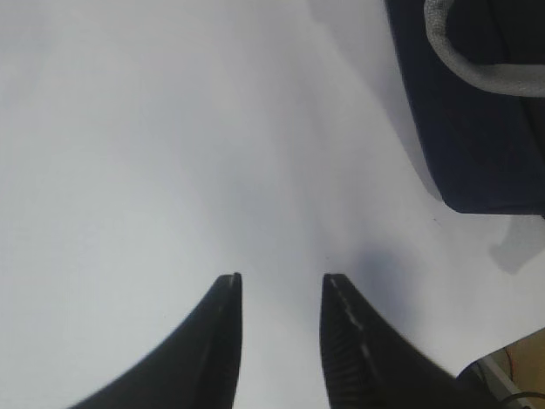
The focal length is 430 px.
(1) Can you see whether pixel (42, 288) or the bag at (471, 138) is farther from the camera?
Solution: pixel (42, 288)
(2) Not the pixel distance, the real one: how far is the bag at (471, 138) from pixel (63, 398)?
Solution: 35.4 centimeters
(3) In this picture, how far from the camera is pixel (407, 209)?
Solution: 37.0 centimeters
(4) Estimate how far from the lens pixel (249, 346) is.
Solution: 35.5 centimeters
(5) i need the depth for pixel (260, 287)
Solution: 35.6 centimeters
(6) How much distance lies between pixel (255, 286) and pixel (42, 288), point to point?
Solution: 16.4 centimeters
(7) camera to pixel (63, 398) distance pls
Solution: 33.7 centimeters
